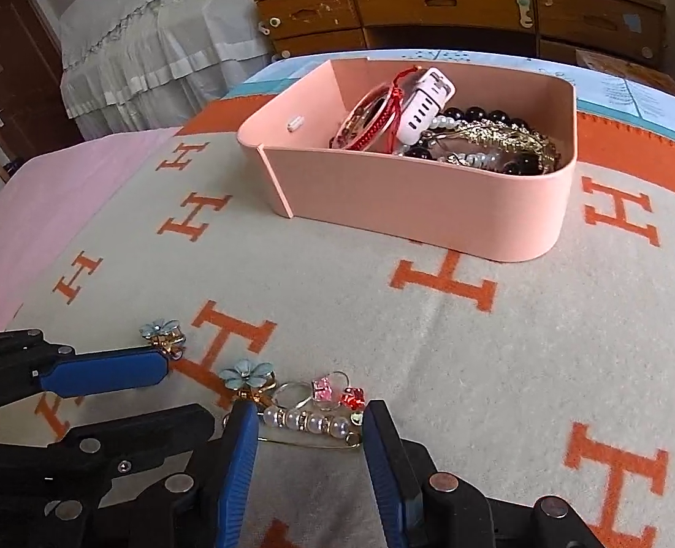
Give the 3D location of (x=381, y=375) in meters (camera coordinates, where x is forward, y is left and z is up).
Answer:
(0.137, -0.017, -0.038)

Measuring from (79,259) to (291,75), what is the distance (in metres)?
0.31

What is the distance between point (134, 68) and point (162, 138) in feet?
3.07

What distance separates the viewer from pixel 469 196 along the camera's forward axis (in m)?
0.14

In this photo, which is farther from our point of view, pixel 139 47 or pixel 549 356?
pixel 139 47

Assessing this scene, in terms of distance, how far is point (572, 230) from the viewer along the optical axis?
0.16m

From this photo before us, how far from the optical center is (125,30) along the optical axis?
3.917ft

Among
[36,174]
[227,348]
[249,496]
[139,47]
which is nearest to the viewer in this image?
[249,496]

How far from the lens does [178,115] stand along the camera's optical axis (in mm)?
1398

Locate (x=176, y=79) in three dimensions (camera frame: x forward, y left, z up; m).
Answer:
(1.238, 0.602, 0.785)

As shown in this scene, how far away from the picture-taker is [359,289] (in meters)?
0.17

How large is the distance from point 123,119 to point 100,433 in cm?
190.8

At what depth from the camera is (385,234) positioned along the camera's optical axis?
186 millimetres

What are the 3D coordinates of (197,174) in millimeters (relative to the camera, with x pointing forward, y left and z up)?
(286, 113, 84)

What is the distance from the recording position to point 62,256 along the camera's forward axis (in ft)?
0.91

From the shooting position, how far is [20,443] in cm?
15.2

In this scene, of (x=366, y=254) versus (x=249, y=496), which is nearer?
(x=249, y=496)

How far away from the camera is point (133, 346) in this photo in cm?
17.8

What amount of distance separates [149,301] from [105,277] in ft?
0.21

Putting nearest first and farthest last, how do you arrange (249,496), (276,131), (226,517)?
(226,517)
(249,496)
(276,131)

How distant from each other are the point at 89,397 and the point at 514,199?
224mm

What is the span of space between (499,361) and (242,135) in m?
0.17

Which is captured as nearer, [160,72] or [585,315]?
[585,315]
